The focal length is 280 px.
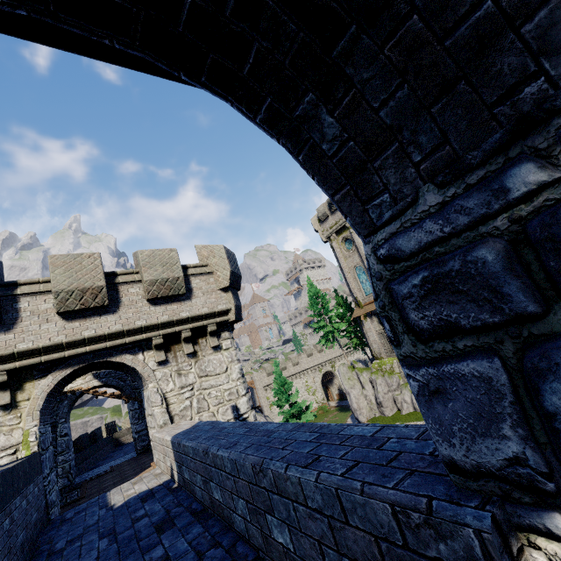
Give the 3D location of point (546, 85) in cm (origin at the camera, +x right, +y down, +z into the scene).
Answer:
(95, -69, 100)

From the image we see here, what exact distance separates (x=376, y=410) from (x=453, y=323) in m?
34.1

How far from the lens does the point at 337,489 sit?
1.93 m

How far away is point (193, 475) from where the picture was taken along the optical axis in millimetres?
5145

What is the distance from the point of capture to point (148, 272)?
989 centimetres

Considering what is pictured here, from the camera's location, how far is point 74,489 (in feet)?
43.3

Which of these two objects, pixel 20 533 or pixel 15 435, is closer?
pixel 20 533

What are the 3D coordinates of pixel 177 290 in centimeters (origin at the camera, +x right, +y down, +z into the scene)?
(-381, 37, 1037)

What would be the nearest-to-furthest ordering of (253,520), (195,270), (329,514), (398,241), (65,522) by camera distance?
(398,241) < (329,514) < (253,520) < (65,522) < (195,270)

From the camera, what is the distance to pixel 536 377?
1127mm

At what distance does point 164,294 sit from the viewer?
1009 centimetres

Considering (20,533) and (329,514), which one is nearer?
(329,514)

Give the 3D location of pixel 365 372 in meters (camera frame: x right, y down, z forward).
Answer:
(10.29, 11.14, 33.78)

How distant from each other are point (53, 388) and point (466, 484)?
1053 centimetres

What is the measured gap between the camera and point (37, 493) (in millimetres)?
6516

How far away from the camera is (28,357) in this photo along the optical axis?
311 inches

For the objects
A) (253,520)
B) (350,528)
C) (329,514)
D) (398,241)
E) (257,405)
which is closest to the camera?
(398,241)

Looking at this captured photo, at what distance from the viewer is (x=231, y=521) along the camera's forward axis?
376 centimetres

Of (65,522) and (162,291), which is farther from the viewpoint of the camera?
(162,291)

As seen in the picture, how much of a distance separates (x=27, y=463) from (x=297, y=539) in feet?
22.8

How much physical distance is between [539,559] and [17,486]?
7.68 meters

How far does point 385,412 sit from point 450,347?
32884 mm

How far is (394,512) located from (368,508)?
0.21 metres
